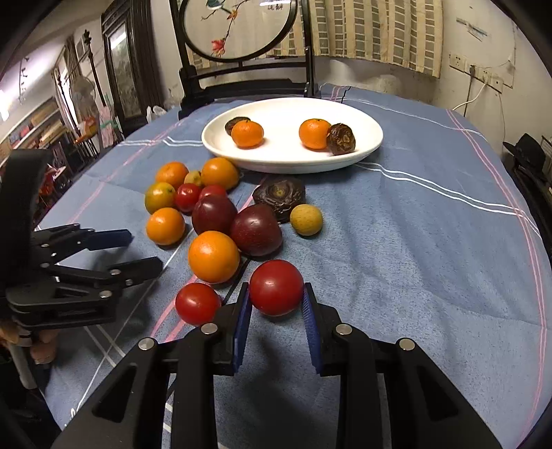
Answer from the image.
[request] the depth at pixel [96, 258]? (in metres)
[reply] approx. 0.181 metres
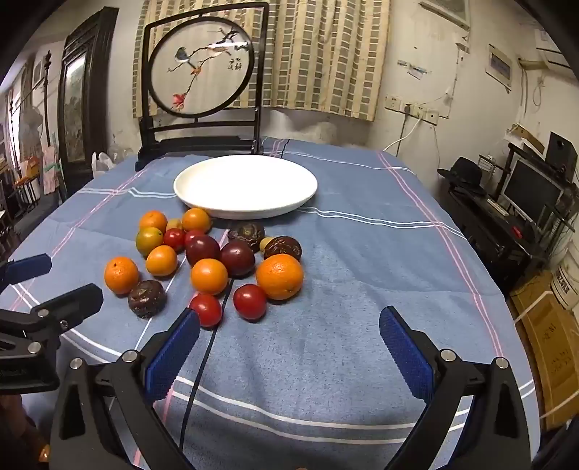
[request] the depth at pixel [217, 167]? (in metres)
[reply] approx. 0.441 metres
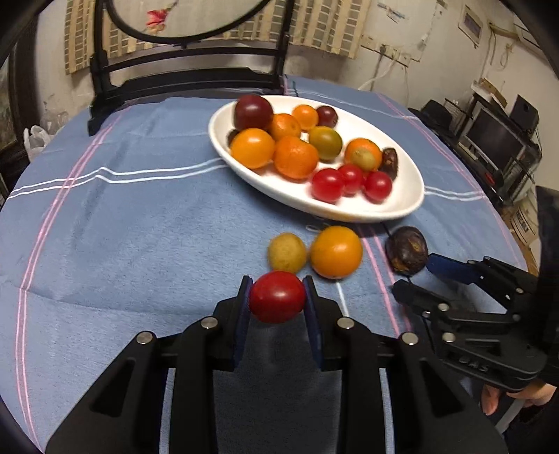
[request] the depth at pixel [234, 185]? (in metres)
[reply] approx. 0.190 metres
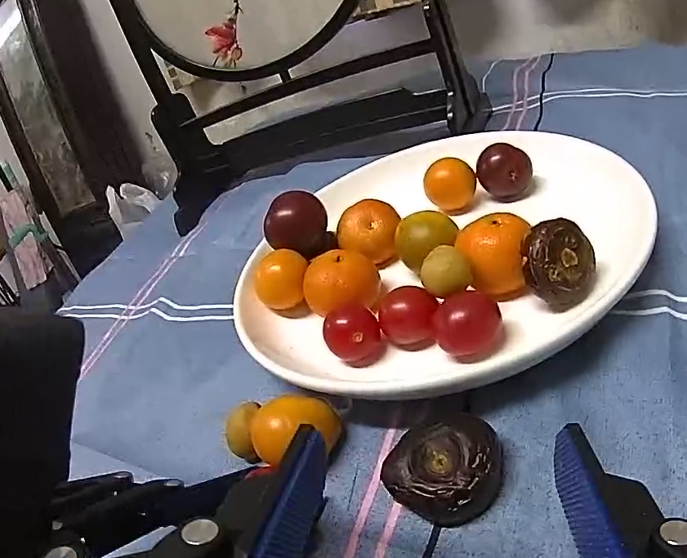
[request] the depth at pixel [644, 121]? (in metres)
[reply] approx. 0.359 metres
